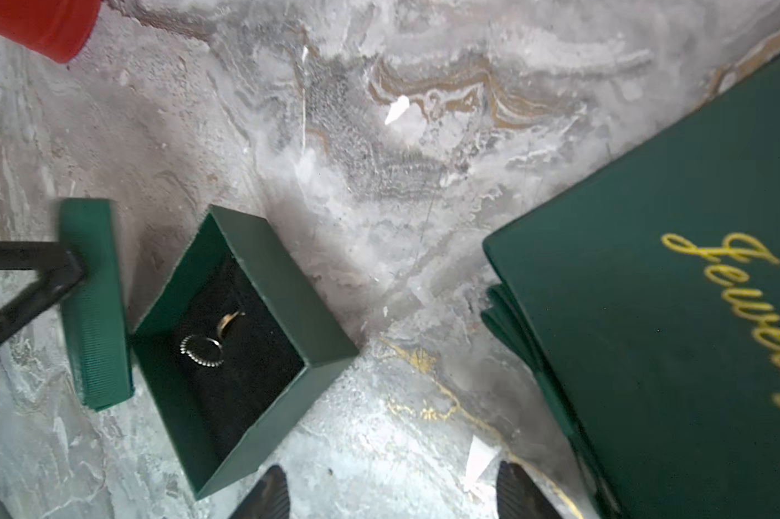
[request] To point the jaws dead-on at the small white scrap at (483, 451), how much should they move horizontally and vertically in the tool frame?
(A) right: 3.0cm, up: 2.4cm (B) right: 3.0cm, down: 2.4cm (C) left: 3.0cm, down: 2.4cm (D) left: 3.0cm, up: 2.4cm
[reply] B
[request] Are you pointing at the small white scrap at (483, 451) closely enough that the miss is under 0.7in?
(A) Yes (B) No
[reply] B
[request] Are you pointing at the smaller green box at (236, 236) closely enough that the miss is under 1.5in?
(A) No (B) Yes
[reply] A
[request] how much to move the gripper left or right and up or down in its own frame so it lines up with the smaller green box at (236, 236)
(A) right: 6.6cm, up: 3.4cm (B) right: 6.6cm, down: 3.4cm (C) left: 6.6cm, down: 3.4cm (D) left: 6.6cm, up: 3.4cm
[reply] D
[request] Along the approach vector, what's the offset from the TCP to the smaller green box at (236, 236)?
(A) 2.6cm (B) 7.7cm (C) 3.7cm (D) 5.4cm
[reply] B
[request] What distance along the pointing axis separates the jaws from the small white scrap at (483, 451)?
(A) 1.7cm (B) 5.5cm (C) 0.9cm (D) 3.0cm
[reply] D
